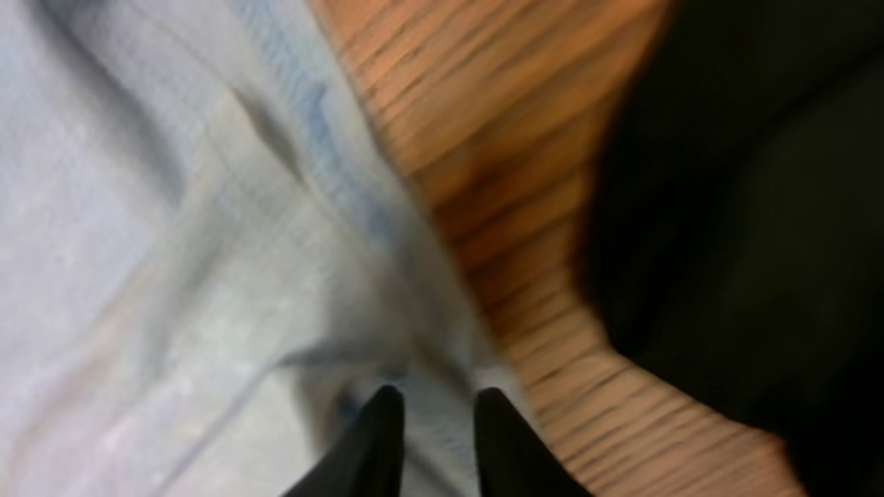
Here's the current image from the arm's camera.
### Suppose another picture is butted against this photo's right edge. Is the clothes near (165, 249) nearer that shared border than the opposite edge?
No.

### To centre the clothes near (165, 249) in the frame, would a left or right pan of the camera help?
Left.

